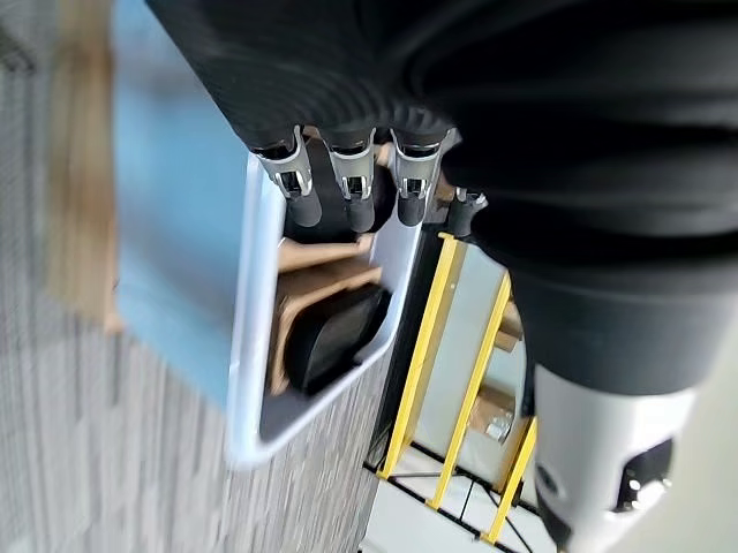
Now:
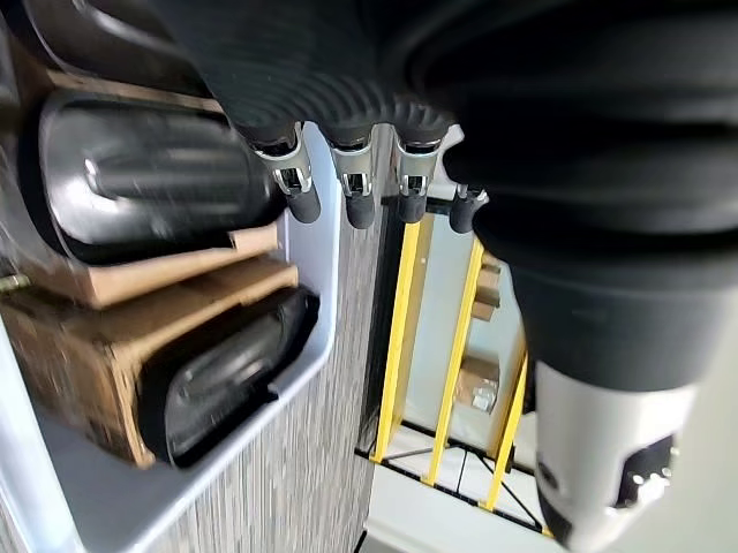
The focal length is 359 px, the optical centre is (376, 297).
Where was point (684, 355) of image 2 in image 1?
on the gripper
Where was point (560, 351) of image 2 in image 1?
on the gripper
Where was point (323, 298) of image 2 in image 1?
[393, 298]
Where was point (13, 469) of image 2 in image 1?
[258, 354]
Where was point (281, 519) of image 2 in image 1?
[295, 512]
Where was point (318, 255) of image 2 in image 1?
[399, 261]
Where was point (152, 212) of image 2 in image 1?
hidden
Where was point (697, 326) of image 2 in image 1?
on the gripper
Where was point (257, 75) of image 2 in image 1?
on the gripper
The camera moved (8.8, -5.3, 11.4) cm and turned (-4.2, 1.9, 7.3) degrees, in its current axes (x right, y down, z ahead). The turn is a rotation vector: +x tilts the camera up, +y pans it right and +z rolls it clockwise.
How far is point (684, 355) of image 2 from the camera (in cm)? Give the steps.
Same point in image 1: it moves with the camera, so can't triangulate
Depth ≈ 5.8 cm
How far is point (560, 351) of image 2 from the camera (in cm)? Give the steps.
Same point in image 1: it moves with the camera, so can't triangulate
Depth ≈ 6.8 cm
